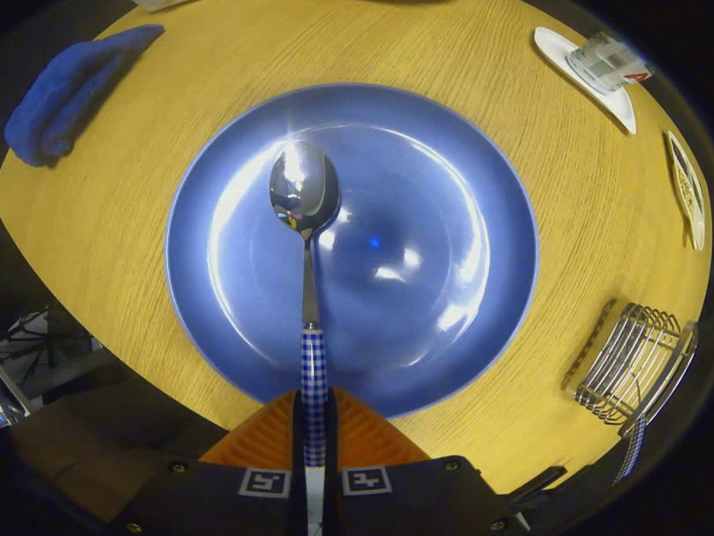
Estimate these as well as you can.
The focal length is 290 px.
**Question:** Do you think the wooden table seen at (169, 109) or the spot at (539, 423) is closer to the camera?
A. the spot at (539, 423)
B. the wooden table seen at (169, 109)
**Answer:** B.

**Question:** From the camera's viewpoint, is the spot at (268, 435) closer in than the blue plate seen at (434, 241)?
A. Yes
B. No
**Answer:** A.

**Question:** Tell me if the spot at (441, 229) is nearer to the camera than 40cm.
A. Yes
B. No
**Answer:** A.

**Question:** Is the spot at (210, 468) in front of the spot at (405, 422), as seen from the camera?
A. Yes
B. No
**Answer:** A.

